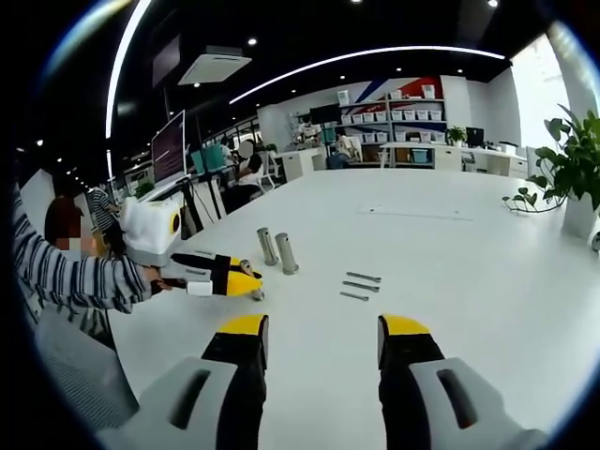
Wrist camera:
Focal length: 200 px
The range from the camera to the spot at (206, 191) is 1.8 metres.
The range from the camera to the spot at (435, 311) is 0.2 metres.
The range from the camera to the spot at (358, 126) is 4.6 metres.
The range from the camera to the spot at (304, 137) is 4.3 metres.
